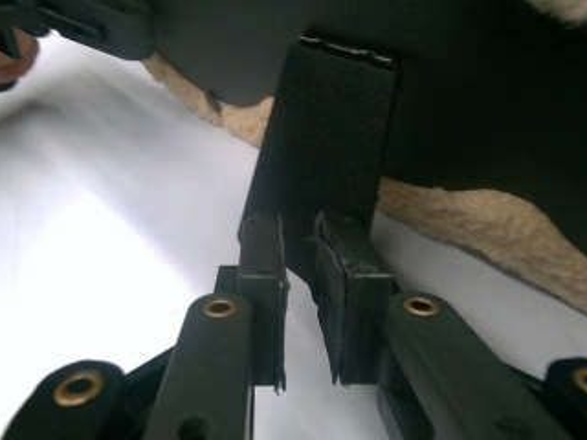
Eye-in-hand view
For this image, determine the depth of the point at (279, 415). 4.7 inches
What is the depth value of the point at (307, 345)? 5.1 inches
Find the distance between the point at (408, 275) and the camera. 5.5 inches
